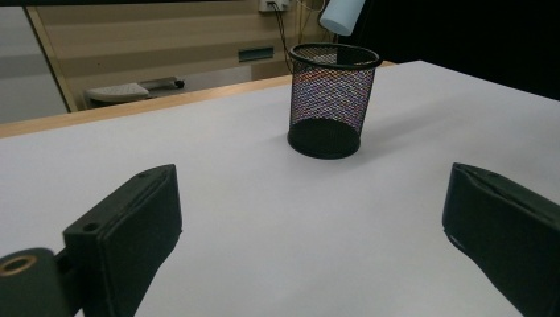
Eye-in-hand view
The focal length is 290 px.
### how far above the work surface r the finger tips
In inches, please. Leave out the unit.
3.8

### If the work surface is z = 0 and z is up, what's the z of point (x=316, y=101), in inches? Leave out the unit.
2.3

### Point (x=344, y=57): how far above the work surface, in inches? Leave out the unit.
3.4

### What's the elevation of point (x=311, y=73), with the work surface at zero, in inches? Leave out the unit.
3.4

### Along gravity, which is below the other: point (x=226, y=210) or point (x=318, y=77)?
point (x=226, y=210)

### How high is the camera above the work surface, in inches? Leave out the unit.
6.5

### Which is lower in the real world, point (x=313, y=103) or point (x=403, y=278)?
point (x=403, y=278)

